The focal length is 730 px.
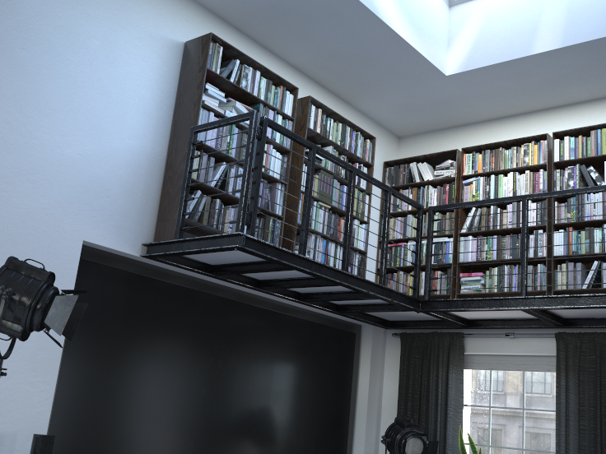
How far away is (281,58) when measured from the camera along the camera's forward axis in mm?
6489

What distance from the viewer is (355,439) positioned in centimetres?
701

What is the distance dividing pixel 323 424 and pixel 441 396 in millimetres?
1110

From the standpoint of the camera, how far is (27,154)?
4487 mm

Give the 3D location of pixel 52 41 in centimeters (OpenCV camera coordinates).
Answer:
(-161, -120, 469)

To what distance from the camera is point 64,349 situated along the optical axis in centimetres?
470

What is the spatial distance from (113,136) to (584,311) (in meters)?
3.88

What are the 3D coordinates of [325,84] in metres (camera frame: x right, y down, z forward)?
(0.21, -1.35, 6.89)

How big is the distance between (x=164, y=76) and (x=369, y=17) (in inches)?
65.4

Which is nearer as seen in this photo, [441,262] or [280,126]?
[280,126]

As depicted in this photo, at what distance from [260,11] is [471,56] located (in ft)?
6.31

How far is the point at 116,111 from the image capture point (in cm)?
504

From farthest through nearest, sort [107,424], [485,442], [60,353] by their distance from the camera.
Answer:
[485,442] → [107,424] → [60,353]

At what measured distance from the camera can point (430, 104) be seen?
707 cm

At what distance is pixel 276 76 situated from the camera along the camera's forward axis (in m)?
5.99

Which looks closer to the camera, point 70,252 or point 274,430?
point 70,252

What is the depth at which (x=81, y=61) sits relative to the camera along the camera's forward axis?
4.85 meters

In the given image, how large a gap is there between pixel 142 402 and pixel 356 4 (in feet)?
10.9

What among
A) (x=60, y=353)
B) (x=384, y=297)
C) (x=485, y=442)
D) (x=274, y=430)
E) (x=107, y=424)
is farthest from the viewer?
(x=485, y=442)

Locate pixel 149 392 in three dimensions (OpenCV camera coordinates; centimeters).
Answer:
(-109, 117, 519)

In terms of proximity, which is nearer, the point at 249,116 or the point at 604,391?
the point at 249,116

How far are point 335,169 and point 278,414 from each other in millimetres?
2172

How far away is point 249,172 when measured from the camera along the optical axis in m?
4.66
